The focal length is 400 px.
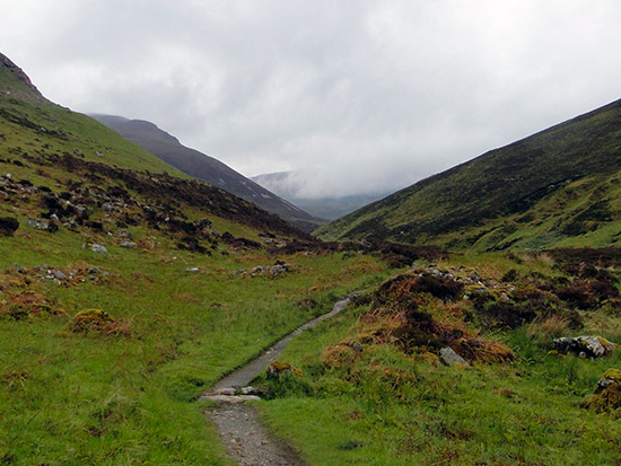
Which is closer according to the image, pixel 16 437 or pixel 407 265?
pixel 16 437

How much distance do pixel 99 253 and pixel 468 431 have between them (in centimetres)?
2868

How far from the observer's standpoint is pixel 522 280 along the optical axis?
24.7 m

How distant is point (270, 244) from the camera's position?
56497 millimetres

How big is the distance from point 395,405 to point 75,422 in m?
8.04

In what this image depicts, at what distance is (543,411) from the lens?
11070 mm

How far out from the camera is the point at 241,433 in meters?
11.1

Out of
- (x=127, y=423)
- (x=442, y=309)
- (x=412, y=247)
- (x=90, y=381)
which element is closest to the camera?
(x=127, y=423)

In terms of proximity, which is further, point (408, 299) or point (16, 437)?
point (408, 299)

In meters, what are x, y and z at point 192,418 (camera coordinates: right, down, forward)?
(-3.20, 4.98, 11.21)

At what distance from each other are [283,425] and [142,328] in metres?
10.2

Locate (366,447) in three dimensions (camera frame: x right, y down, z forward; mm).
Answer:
(1314, 5007, 9753)

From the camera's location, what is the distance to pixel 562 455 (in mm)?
9032

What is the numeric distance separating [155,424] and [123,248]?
27.2 meters

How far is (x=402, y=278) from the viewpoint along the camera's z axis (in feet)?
80.1

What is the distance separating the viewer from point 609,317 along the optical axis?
17.5 m

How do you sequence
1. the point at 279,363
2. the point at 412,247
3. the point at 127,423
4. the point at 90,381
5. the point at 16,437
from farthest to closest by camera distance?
the point at 412,247 > the point at 279,363 > the point at 90,381 > the point at 127,423 > the point at 16,437

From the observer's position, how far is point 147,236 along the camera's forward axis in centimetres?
3886

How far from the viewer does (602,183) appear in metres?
73.5

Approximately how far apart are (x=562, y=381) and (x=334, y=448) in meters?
7.90

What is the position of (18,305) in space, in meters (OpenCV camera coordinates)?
(-12.21, 2.98, 16.96)

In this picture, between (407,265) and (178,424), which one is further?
(407,265)

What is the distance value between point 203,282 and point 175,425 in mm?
20957
